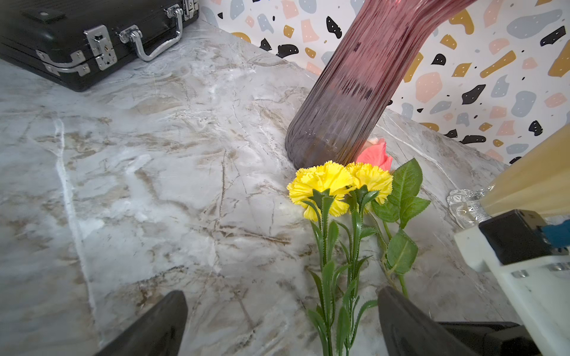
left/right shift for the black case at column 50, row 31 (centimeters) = 23.0 left
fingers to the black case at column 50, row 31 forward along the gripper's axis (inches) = 7.1
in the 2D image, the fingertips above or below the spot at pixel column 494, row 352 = above
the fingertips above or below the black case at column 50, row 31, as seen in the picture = below
